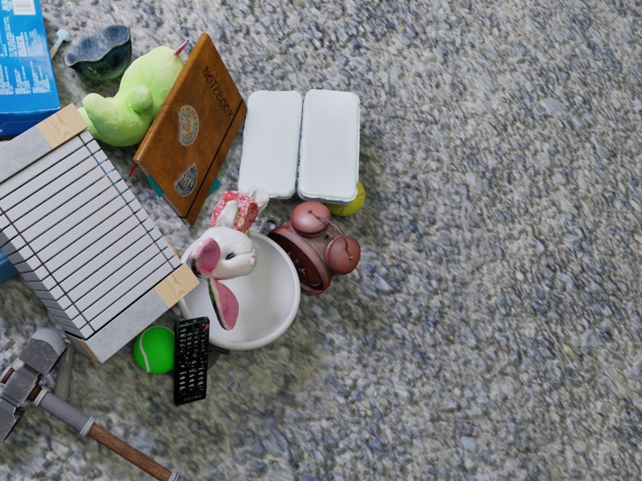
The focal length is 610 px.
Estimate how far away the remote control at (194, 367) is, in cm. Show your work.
Edge pixels: (192, 319), (191, 402)
Actual span parallel to the image plane ≈ 11.1 cm
Span in pixels = √((192 − 191)² + (402 − 319)²) = 83 px
Depth = focal length × actual span / span in pixels = 610 × 11.1 / 83 = 81.6 cm
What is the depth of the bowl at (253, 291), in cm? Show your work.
Edge pixels: (209, 342), (293, 263)
Actual span parallel to the image plane ≈ 16.2 cm
Span in pixels = √((293 − 209)² + (342 − 263)²) = 115 px
Depth = focal length × actual span / span in pixels = 610 × 16.2 / 115 = 85.9 cm
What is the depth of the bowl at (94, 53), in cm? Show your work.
Edge pixels: (65, 55), (131, 54)
Actual span parallel to the image plane ≈ 10.1 cm
Span in pixels = √((131 − 65)² + (55 − 54)²) = 66 px
Depth = focal length × actual span / span in pixels = 610 × 10.1 / 66 = 93.3 cm
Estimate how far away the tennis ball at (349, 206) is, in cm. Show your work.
Edge pixels: (330, 212), (364, 190)
Actual span parallel to the image plane ≈ 6.6 cm
Span in pixels = √((364 − 330)² + (212 − 190)²) = 40 px
Depth = focal length × actual span / span in pixels = 610 × 6.6 / 40 = 100.7 cm
